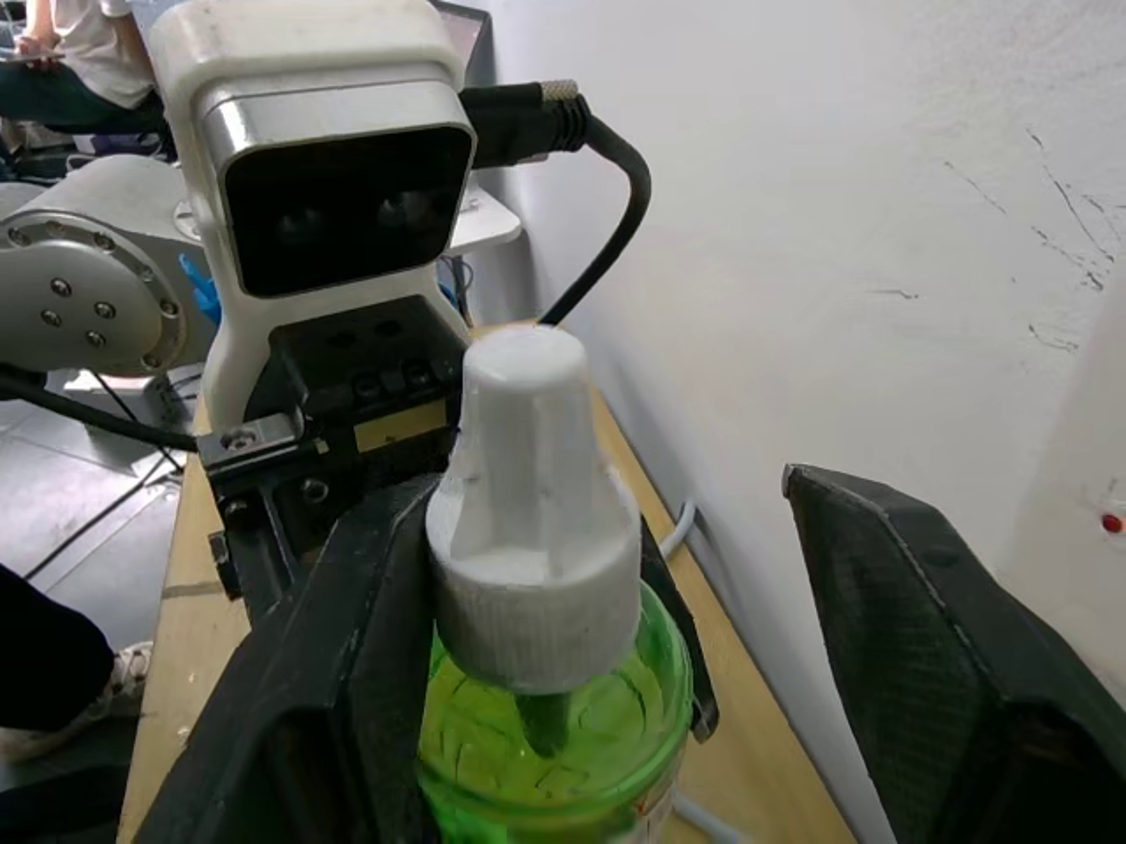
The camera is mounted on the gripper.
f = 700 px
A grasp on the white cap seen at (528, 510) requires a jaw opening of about 2.7 centimetres.
